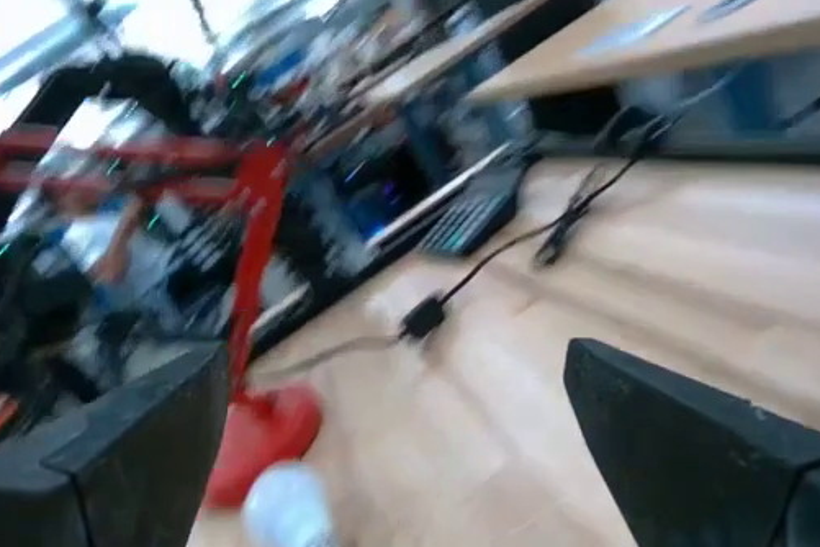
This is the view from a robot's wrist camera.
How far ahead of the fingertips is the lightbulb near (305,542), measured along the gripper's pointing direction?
15.4 cm.

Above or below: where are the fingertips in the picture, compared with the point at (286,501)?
Above.

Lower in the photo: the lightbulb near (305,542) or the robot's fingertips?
The lightbulb near (305,542).

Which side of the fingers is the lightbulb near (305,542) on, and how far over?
Left: 4.2 cm.

